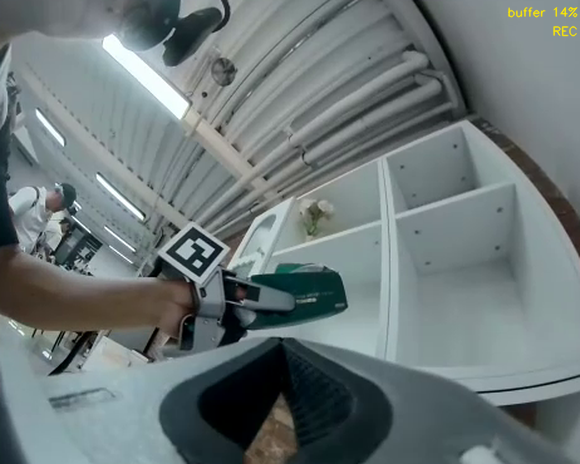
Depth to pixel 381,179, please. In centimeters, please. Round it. ~53 cm
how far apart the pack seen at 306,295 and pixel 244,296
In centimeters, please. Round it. ~10 cm
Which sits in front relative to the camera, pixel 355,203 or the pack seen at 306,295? the pack seen at 306,295
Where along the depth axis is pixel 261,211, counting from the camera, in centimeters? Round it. ~202 cm
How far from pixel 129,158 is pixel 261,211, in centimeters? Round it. ~253 cm
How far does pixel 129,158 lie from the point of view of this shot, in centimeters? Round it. ~243 cm
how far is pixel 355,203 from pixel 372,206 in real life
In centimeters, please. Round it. ~7 cm
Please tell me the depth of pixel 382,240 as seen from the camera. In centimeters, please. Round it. ~39 cm
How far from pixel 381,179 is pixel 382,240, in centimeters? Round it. ~24 cm
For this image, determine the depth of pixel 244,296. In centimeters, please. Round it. ~23 cm
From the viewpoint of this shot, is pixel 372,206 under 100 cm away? yes
